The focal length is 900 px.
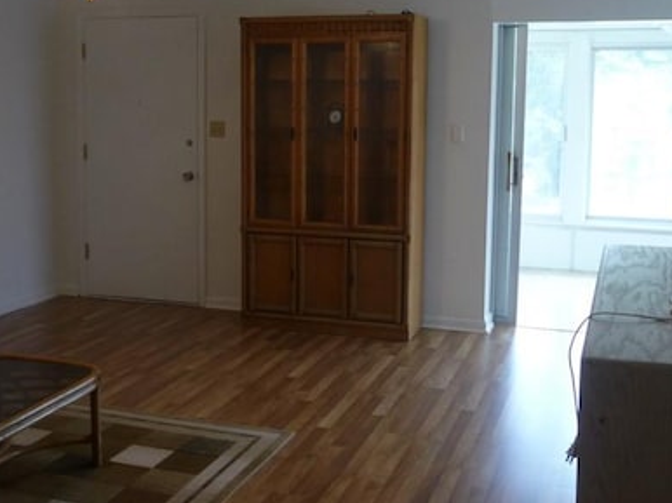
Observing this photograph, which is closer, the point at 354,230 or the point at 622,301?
the point at 622,301

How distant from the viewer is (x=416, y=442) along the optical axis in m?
3.75

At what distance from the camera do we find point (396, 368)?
4.77m

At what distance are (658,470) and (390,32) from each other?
12.0 ft

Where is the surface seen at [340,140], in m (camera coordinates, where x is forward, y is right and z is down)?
(5.31, 0.03, -0.66)

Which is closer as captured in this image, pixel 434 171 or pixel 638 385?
pixel 638 385

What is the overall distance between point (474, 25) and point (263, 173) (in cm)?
155

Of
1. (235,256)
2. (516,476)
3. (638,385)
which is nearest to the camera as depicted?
(638,385)

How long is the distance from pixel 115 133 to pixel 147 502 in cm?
348

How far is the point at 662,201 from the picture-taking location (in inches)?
306

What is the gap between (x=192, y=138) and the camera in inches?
233

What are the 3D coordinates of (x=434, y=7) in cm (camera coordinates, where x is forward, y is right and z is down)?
(532, 59, -146)

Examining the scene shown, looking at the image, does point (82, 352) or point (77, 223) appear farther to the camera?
point (77, 223)

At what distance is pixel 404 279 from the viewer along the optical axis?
5.26m

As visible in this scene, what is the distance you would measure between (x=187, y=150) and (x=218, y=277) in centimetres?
88

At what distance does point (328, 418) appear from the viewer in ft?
13.2

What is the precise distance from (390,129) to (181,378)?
187 centimetres

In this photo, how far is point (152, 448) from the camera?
11.9ft

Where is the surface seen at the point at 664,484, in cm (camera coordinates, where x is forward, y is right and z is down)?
(184, 65, 46)

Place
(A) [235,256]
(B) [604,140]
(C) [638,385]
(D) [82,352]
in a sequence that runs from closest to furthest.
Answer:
(C) [638,385], (D) [82,352], (A) [235,256], (B) [604,140]

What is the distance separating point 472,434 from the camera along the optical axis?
3861 millimetres

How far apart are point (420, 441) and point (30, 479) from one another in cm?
154

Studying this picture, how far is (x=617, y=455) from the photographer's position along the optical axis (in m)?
1.84
